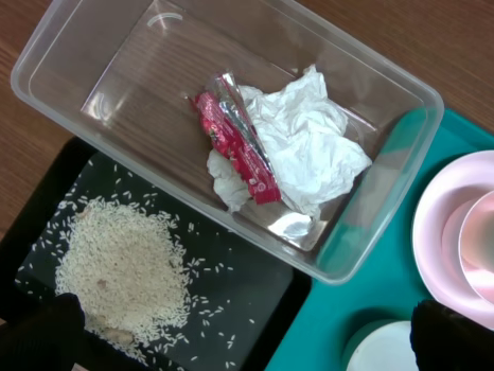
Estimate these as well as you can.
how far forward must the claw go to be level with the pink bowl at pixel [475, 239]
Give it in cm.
about 19.9 centimetres

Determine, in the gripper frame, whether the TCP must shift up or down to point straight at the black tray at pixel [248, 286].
down

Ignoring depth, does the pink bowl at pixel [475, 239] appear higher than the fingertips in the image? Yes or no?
yes

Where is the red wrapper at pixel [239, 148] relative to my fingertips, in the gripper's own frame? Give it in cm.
left by 1.0 centimetres, then down by 3.3 centimetres, then forward by 23.6 centimetres

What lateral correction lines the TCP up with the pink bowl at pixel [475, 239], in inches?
right by 8.4 inches

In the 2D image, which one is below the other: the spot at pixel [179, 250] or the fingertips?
the fingertips

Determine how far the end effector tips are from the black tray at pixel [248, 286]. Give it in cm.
about 27.6 centimetres

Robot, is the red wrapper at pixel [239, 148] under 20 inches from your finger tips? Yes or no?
yes

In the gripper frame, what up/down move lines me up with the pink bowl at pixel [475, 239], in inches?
down by 4.3 inches

